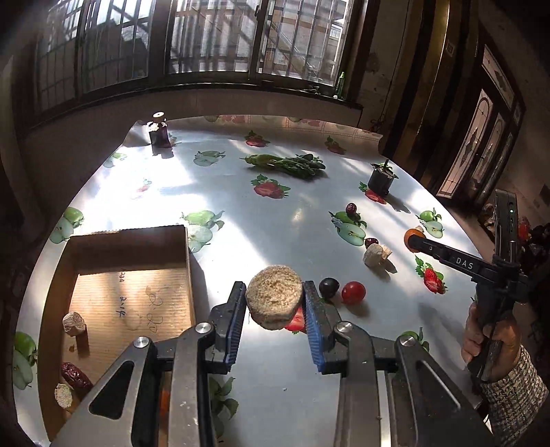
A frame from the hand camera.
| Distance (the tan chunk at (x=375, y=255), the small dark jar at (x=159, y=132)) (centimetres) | 61.2 |
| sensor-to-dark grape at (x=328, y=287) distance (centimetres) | 25.1 |
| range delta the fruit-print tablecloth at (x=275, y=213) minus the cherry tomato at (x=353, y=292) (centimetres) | 11.9 |
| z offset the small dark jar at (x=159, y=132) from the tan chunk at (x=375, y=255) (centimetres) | 20.2 |
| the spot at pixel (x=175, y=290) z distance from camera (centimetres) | 23.0 |
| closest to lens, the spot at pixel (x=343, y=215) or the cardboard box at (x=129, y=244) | cardboard box at (x=129, y=244) |
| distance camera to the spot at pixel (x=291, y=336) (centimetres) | 21.6 |
